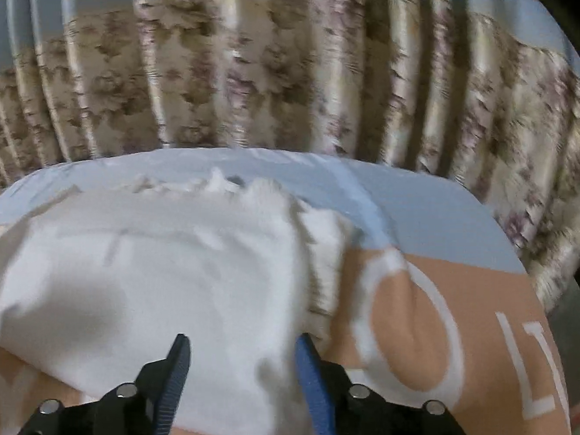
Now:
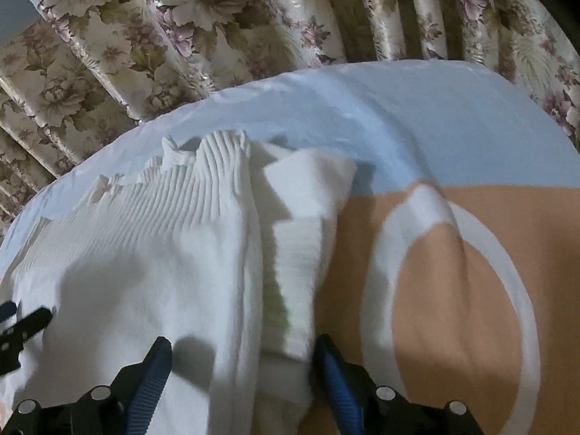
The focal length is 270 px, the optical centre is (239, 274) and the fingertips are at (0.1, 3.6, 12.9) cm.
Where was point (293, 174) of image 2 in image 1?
[320, 222]
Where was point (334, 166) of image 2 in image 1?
[345, 224]
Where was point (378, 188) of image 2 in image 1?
[365, 245]
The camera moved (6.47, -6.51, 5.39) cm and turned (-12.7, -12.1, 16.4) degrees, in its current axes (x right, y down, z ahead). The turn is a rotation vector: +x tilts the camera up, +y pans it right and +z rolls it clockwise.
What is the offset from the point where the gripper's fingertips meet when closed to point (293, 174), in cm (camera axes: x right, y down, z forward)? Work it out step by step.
Match in image 1: (320, 222)
Lens distortion: small
Corrected for the turn = (320, 222) rotated by (12.7, 12.1, -16.4) degrees = (366, 114)
Shift in x = 366 - 293 = 73 px
Pixels from centre = 366 - 239 = 127 px
Depth = (focal length * move right - pixels from centre * move ahead) / shift = (270 * 6.47 - 127 * 5.39) / 73 = (1746.9 - 684.53) / 73 = 1062.37 / 73 = 14.6 cm
Right of the camera: about 3.1 cm
Down from the camera: about -5.7 cm
From the fingertips = (right, down, depth) - fingertips = (3.1, -5.7, 14.6) - (0.1, 3.6, 12.9) = (3.0, -9.3, 1.7) cm
Would closing now pinch that exact spot? no
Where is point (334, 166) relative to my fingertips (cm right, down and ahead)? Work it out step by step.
Match in image 1: (345, 224)
Lens distortion: large, but it mostly cancels out here
Corrected for the turn = (345, 224) rotated by (12.7, 12.1, -16.4) degrees = (398, 105)
Shift in x = 398 - 334 = 64 px
Pixels from centre = 398 - 239 = 159 px
Depth = (focal length * move right - pixels from centre * move ahead) / shift = (270 * 6.47 - 159 * 5.39) / 64 = (1746.9 - 857.01) / 64 = 889.89 / 64 = 13.9 cm
Right of the camera: about 5.5 cm
Down from the camera: about -6.2 cm
From the fingertips = (right, down, depth) - fingertips = (5.5, -6.2, 13.9) - (0.1, 3.6, 12.9) = (5.4, -9.8, 1.0) cm
Would closing now pinch that exact spot? no
